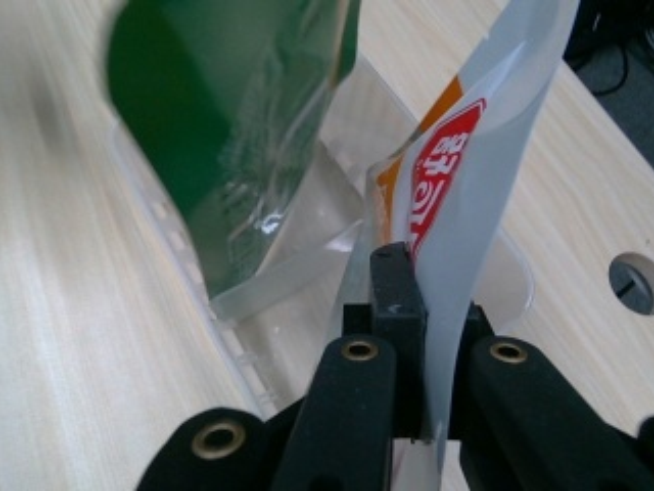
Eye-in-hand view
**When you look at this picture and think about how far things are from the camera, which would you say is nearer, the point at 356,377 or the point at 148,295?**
point at 356,377

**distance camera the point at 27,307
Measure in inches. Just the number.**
11.0

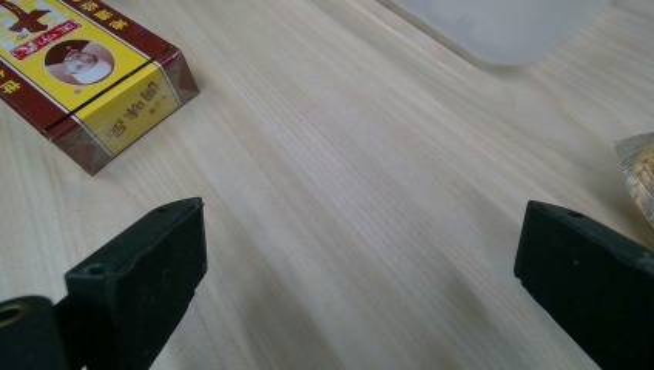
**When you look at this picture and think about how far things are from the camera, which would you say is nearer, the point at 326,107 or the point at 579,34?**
point at 326,107

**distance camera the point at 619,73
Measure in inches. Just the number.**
6.4

